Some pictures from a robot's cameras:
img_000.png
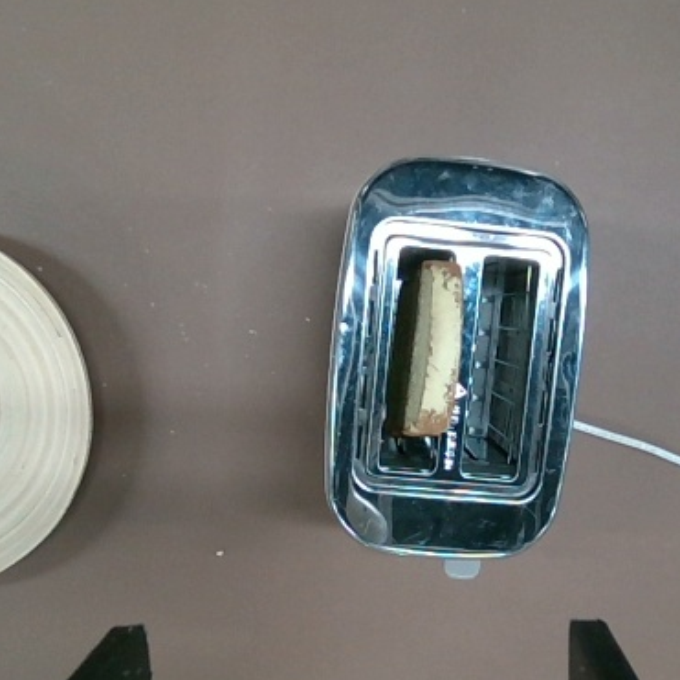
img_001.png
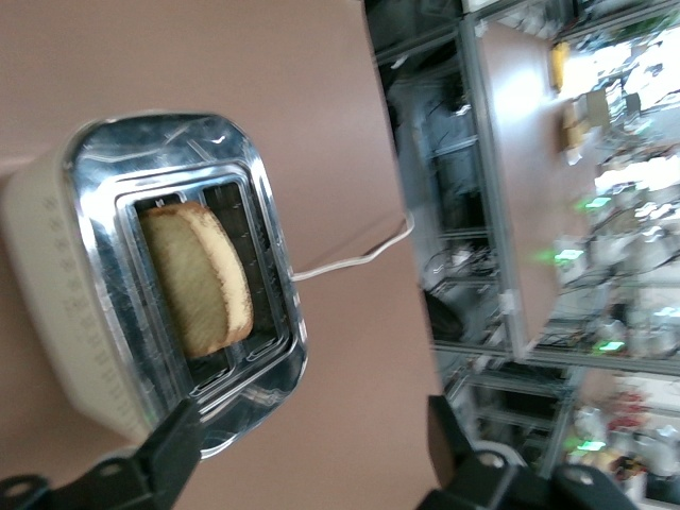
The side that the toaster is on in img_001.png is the left.
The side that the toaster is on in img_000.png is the right.
